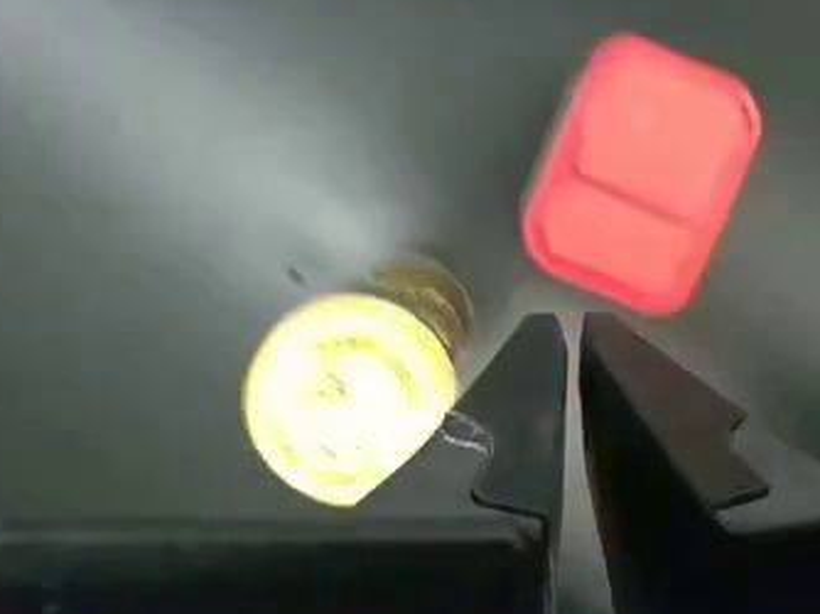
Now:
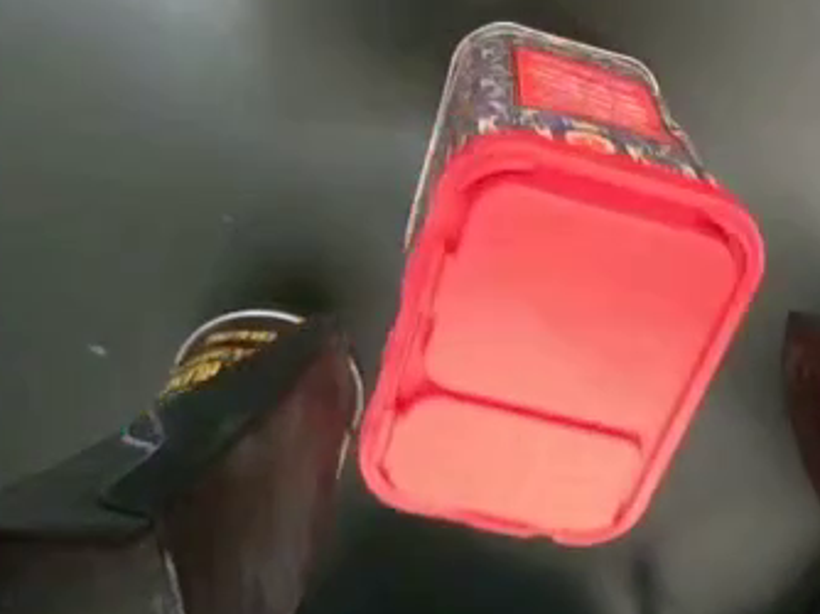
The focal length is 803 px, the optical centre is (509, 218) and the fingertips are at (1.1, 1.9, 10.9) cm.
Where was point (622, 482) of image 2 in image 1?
[680, 258]
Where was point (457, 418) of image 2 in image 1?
[589, 197]
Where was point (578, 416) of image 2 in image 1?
[657, 205]
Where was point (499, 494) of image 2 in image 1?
[609, 256]
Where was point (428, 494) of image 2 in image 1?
[567, 251]
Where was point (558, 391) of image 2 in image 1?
[648, 185]
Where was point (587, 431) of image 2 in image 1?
[662, 217]
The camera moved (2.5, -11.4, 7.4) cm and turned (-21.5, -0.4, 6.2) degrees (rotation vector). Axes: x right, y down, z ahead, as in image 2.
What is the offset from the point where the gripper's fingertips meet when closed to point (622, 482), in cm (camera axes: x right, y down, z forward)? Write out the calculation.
Same point in image 1: (680, 258)
Lens distortion: small
Without the rotation = (680, 258) rotated by (21.5, 0.4, -6.2) degrees = (683, -73)
Parallax in y = -73 - 482 = -555 px
Pixels from centre = -73 - 218 = -291 px
Depth = (focal length × move down - pixels from centre × move ahead) / parallax = (803 × (-11.4) - (-291) × 7.4) / (-555) = (-9154.2 - (-2153.4)) / (-555) = -7000.8 / (-555) = 12.6 cm
Right of the camera = (x - centre x) × depth / focal length = (622 - 509) × 12.6 / 803 = 1.8 cm
Down from the camera = (y - centre y) × depth / focal length = (482 - 218) × 12.6 / 803 = 4.1 cm
From the fingertips = (right, down, depth) - fingertips = (1.8, 4.1, 12.6) - (1.1, 1.9, 10.9) = (0.7, 2.2, 1.7) cm
Between the fingers? no
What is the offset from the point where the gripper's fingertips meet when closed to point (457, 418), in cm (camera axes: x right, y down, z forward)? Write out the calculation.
Same point in image 1: (589, 197)
Lens distortion: small
Without the rotation = (589, 197) rotated by (21.5, 0.4, -6.2) degrees = (582, -132)
Parallax in y = -132 - 418 = -550 px
Pixels from centre = -132 - 218 = -350 px
Depth = (focal length × move down - pixels from centre × move ahead) / parallax = (803 × (-11.4) - (-350) × 7.4) / (-550) = (-9154.2 - (-2590)) / (-550) = -6564.2 / (-550) = 11.9 cm
Right of the camera = (x - centre x) × depth / focal length = (457 - 509) × 11.9 / 803 = -0.8 cm
Down from the camera = (y - centre y) × depth / focal length = (418 - 218) × 11.9 / 803 = 3.0 cm
From the fingertips = (right, down, depth) - fingertips = (-0.8, 3.0, 11.9) - (1.1, 1.9, 10.9) = (-1.9, 1.1, 1.0) cm
Between the fingers? maybe
